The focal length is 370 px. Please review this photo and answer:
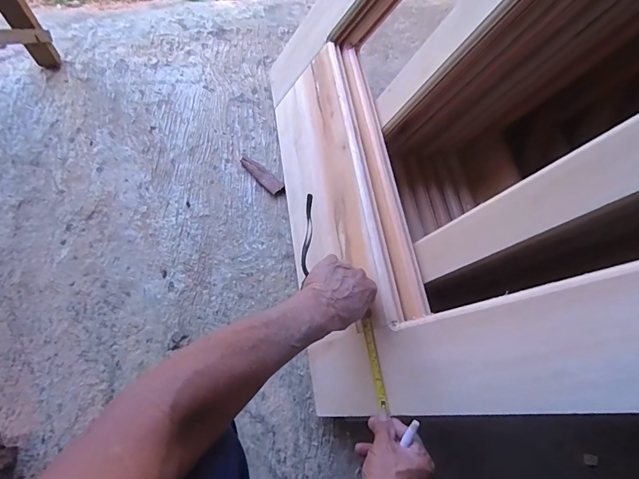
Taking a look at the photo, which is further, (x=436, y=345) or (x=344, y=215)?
(x=344, y=215)

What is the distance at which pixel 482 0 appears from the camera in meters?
0.52

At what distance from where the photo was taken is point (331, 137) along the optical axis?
0.69m

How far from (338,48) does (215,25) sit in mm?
440

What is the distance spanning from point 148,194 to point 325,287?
0.51m

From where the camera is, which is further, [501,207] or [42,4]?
[42,4]

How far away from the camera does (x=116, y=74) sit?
0.88 m

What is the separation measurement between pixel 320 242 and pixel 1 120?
31.21 inches

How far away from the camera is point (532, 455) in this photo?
66.2cm

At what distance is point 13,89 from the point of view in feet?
2.75

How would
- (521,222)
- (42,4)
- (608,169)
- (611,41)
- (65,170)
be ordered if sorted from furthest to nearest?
(42,4) → (65,170) → (611,41) → (521,222) → (608,169)

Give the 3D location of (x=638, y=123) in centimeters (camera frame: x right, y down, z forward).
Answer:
(29.5, -10.8, 37.6)

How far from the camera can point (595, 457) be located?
685 mm

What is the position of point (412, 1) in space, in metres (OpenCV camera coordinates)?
(0.260, -0.679, 1.091)

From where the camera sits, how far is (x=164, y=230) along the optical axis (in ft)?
2.46

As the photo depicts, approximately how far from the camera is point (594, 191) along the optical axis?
1.317 feet

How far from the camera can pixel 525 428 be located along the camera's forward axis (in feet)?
2.20

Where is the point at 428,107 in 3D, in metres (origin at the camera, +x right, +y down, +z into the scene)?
(0.183, -0.225, 0.657)

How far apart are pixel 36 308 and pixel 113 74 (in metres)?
0.58

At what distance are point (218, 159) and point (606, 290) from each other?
71.2cm

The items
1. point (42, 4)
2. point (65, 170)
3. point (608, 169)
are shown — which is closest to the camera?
point (608, 169)

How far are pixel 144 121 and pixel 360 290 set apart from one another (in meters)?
0.68

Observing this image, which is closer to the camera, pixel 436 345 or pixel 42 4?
pixel 436 345
